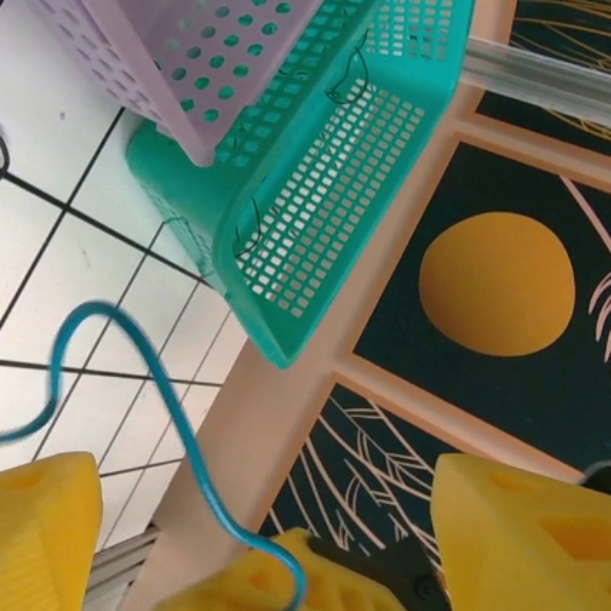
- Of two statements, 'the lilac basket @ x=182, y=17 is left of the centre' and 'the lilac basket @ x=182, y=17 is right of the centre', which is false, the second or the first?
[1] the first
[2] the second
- 2
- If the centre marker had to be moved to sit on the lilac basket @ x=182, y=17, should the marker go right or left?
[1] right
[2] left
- 2
